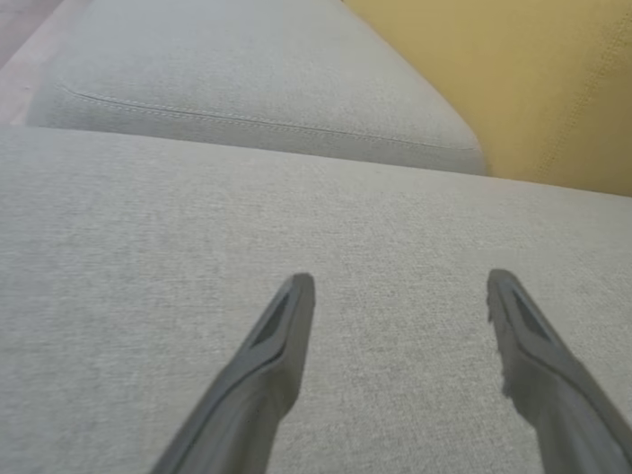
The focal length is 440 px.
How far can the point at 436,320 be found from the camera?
221mm

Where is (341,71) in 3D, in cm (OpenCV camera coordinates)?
(3.7, -22.8, 61.2)

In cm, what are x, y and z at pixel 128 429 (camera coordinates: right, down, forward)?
(-6.2, 6.5, 15.9)

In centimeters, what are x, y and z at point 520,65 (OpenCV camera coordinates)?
(29.7, -25.3, 60.5)

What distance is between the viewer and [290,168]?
35.0 cm

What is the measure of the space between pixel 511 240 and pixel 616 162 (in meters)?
0.41

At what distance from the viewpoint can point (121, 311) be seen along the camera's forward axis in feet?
0.65

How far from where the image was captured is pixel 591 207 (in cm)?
41.1

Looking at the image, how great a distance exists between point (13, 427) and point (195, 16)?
626mm

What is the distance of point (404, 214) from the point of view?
1.008 ft

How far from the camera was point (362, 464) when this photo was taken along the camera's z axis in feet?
0.52

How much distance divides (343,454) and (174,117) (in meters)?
0.41

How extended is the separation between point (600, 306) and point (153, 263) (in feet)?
0.86

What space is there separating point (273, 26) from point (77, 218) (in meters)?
0.56

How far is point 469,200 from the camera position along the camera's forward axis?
1.164 feet

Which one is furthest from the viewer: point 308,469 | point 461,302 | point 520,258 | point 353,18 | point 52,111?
point 353,18

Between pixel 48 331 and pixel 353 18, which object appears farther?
pixel 353 18

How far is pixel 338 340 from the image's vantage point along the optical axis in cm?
20.2

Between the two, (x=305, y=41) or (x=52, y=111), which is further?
(x=305, y=41)

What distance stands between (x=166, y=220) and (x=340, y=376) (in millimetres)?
131

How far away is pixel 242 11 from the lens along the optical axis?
739 millimetres

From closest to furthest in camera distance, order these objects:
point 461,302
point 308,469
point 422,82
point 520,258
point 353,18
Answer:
point 308,469, point 461,302, point 520,258, point 422,82, point 353,18

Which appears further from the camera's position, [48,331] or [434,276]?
[434,276]
